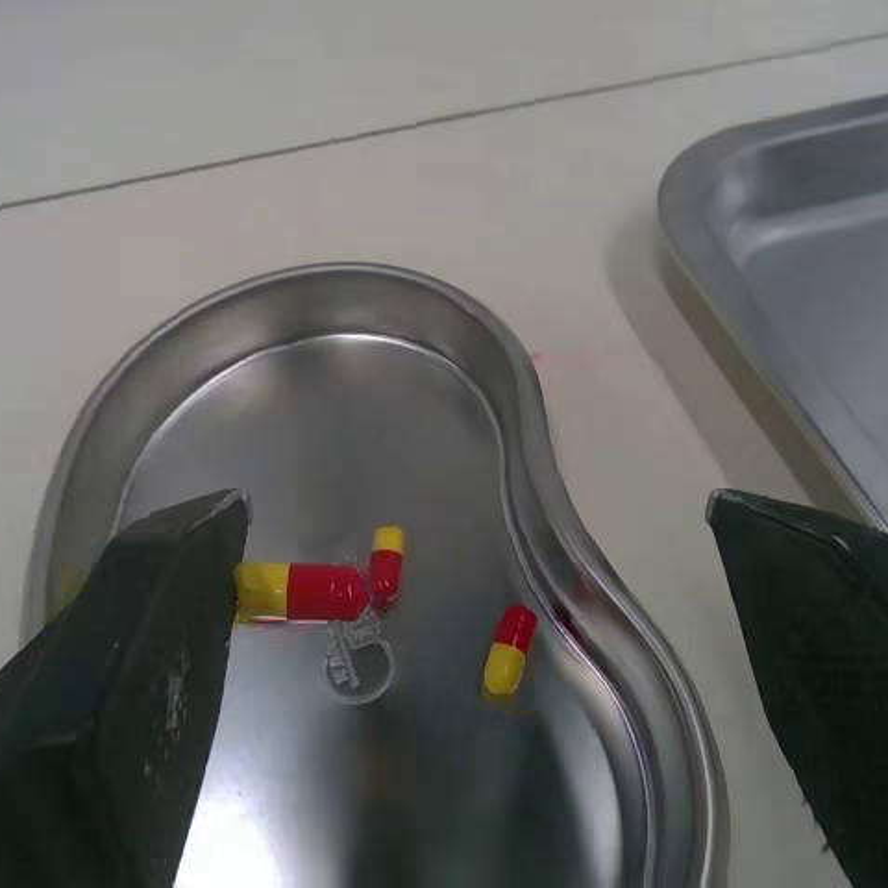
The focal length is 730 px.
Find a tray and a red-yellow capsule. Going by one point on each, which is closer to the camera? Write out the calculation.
Tray: at (356, 396), depth ~ 19.0 cm
Red-yellow capsule: at (517, 628), depth ~ 15.0 cm
Compare the depths: 15.0 < 19.0
Closer: red-yellow capsule
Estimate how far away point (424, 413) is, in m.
0.186
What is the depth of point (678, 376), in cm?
19.1
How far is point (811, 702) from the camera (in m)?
0.076
